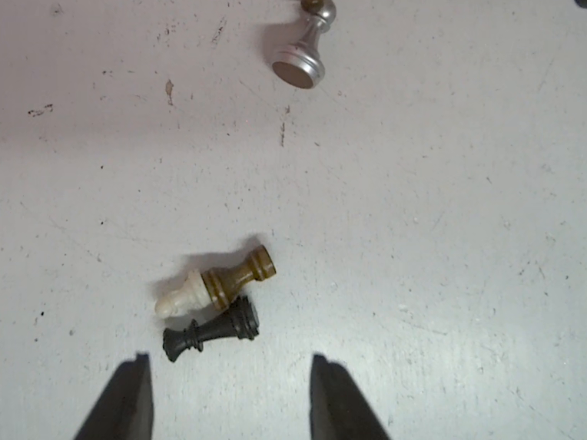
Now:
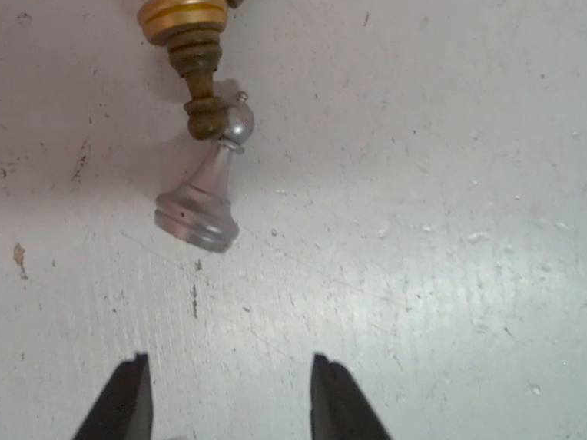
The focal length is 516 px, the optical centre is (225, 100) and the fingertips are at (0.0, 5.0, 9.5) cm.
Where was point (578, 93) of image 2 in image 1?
[535, 26]
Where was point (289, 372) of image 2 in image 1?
[341, 192]
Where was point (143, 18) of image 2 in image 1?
out of view
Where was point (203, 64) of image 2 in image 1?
out of view
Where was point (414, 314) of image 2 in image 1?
[427, 161]
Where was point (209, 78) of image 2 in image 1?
out of view
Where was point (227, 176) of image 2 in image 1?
[317, 41]
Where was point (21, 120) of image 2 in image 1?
out of view
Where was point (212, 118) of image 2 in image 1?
out of view
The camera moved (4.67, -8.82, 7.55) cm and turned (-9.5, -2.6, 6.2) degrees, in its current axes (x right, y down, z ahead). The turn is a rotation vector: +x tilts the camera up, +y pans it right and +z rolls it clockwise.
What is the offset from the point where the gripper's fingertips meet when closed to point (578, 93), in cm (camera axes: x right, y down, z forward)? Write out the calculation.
Same point in image 1: (535, 26)
Lens distortion: small
With the camera's turn undone = (535, 26) rotated by (9.5, 2.6, -6.2) degrees = (567, -105)
Parallax in y = -105 - 93 = -198 px
Pixels from centre = -105 - 100 = -205 px
Depth = (focal length · move down - pixels from centre · move ahead) / parallax = (516 · (-8.82) - (-205) · 7.55) / (-198) = (-4551.12 - (-1547.75)) / (-198) = -3003.37 / (-198) = 15.2 cm
Right of the camera = (x - centre x) · depth / focal length = (578 - 225) · 15.2 / 516 = 10.4 cm
Down from the camera = (y - centre y) · depth / focal length = (93 - 100) · 15.2 / 516 = -0.2 cm
From the fingertips = (right, down, depth) - fingertips = (10.4, -0.2, 15.2) - (0.0, 5.0, 9.5) = (10.4, -5.2, 5.7) cm
Is that point where the fingertips would close? no
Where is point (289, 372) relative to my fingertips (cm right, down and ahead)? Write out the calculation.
Same point in image 1: (341, 192)
Lens distortion: small
With the camera's turn undone = (341, 192) rotated by (9.5, 2.6, -6.2) degrees = (369, 92)
Parallax in y = 92 - 372 = -280 px
Pixels from centre = 92 - 100 = -8 px
Depth = (focal length · move down - pixels from centre · move ahead) / parallax = (516 · (-8.82) - (-8) · 7.55) / (-280) = (-4551.12 - (-60.4)) / (-280) = -4490.72 / (-280) = 16.0 cm
Right of the camera ≈ 2.0 cm
Down from the camera ≈ 7.9 cm
From the fingertips = (right, down, depth) - fingertips = (2.0, 7.9, 16.0) - (0.0, 5.0, 9.5) = (2.0, 2.9, 6.5) cm
Is that point where the fingertips would close? no
